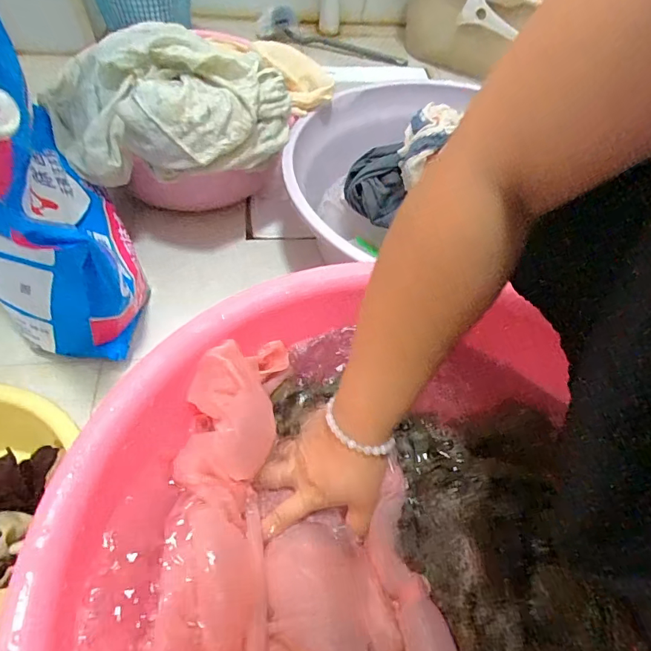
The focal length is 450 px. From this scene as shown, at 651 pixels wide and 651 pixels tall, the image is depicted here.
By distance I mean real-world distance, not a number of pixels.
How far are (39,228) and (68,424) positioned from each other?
0.187 m

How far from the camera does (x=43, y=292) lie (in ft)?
1.506

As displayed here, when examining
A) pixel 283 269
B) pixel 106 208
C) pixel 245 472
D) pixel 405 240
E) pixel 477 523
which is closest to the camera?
pixel 405 240

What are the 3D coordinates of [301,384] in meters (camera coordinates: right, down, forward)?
(-0.023, 0.056, 0.428)

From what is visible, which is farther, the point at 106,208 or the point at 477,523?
the point at 106,208

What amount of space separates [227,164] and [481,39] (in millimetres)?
762

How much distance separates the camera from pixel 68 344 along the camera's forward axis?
1.644 feet

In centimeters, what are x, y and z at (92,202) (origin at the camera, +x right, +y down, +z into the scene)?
(-27.6, -14.5, 53.2)

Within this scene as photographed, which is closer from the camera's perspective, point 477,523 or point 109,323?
point 477,523

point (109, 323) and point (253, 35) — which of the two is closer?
point (109, 323)

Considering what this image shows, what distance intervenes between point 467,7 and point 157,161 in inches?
30.13

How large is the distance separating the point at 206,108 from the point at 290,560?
459 millimetres

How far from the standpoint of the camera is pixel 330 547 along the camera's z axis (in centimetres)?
36.7

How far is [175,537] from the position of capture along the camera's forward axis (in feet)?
1.070

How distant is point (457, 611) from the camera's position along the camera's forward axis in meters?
0.311

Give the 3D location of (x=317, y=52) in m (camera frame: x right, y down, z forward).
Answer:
(-0.017, -0.622, 1.024)

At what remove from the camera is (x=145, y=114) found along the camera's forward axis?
0.481 meters

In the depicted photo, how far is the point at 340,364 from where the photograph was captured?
0.440m

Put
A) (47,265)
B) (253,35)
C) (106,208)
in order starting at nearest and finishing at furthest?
(47,265) → (106,208) → (253,35)

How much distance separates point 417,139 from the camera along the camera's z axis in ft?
1.702

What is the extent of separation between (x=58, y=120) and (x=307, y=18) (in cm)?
85.2

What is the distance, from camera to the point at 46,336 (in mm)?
492

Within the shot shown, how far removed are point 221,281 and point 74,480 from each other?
0.391 meters
